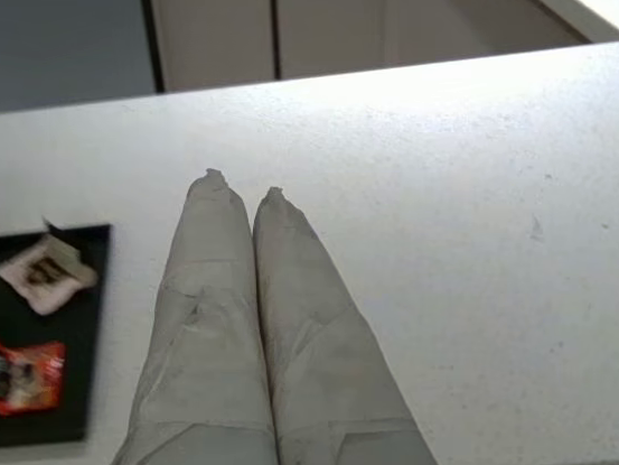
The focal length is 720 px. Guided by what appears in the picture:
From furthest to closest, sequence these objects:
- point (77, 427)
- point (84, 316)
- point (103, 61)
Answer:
point (103, 61) → point (84, 316) → point (77, 427)

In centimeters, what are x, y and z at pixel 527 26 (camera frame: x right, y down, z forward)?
(37.4, -36.0, 136.9)

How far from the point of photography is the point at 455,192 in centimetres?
69.4

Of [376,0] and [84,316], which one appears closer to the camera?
[84,316]

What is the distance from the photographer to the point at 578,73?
2.917ft

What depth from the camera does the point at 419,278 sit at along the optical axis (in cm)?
59.4

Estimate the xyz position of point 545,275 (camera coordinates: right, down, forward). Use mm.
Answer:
(178, 34, 594)

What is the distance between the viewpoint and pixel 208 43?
209.0cm

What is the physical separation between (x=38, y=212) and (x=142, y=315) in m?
0.207

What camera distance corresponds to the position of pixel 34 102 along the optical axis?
205.3cm

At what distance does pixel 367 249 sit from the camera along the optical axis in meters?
0.626

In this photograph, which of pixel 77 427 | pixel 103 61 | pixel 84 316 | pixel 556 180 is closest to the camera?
pixel 77 427

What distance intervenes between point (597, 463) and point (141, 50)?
1.834 meters

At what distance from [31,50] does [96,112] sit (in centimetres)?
128.3

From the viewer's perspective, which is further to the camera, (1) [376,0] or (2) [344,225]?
(1) [376,0]

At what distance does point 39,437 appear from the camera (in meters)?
0.450

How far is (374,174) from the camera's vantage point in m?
0.726

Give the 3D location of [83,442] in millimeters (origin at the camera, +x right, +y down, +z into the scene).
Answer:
(-150, 140, 458)

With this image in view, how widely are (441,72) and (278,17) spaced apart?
1252mm

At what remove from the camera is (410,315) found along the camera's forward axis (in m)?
0.559

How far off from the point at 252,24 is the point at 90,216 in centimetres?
149.4

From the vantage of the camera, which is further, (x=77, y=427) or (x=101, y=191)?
(x=101, y=191)

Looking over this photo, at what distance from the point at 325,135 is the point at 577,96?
0.275 m
